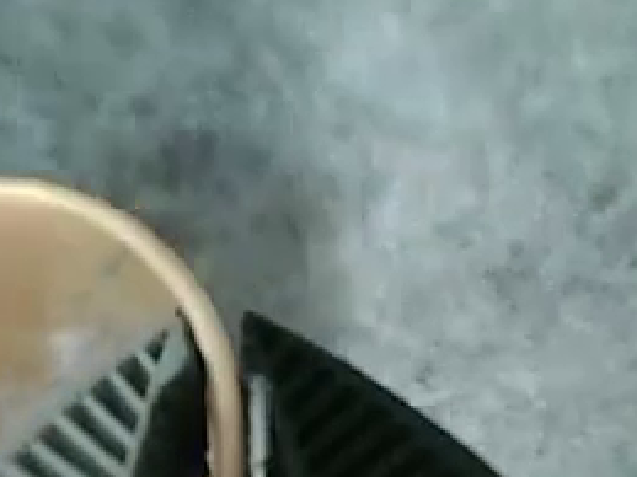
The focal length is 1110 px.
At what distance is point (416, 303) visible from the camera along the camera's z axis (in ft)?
0.582

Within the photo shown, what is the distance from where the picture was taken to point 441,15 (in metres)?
0.146

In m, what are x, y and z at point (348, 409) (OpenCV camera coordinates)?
(0.003, 0.018, 0.115)

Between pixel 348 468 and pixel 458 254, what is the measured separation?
0.233 feet

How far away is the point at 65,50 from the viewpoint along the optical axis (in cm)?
14.7

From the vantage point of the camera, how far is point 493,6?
0.476ft

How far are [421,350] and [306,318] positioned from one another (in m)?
0.021

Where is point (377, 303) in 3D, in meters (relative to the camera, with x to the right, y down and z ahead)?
(0.009, 0.010, 0.177)

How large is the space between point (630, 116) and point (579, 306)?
0.037 metres

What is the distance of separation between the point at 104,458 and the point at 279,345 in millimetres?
29

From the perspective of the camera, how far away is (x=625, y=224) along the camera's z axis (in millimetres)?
169

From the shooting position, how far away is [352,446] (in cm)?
10.9

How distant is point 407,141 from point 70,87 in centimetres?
4.7

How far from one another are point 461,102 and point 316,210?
0.028m

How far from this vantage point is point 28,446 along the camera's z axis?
0.351 feet

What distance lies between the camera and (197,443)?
0.408 feet

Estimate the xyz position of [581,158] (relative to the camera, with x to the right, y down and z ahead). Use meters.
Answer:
(0.038, -0.012, 0.161)

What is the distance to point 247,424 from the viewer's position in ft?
0.408
